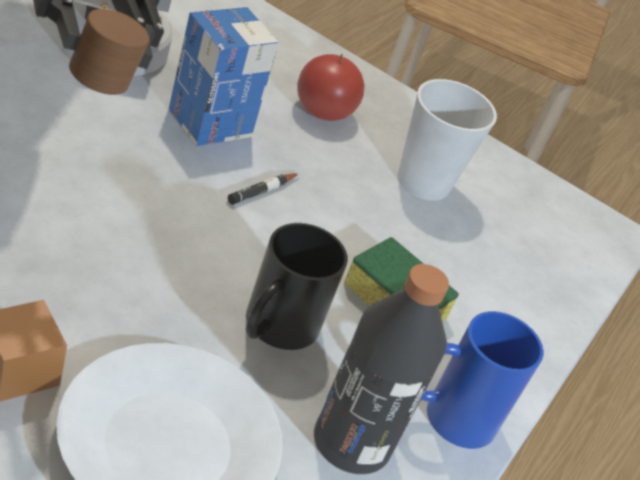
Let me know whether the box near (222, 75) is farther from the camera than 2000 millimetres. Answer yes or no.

No.

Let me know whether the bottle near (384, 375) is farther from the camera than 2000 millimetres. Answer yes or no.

No.

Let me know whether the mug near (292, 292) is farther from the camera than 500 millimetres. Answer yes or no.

Yes.

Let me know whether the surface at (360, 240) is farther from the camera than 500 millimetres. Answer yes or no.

Yes.

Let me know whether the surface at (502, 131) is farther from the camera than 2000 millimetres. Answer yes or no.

Yes.

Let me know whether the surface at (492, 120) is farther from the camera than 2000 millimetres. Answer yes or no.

No.

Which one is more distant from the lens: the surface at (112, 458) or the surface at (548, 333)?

The surface at (548, 333) is the more distant one.

